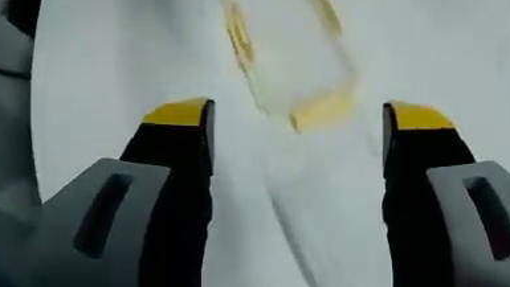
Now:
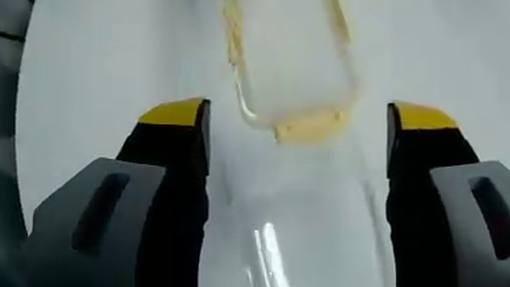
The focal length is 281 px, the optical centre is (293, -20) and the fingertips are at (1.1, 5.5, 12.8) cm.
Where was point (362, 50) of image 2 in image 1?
[354, 41]
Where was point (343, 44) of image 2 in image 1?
[337, 39]
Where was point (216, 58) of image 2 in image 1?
[225, 65]
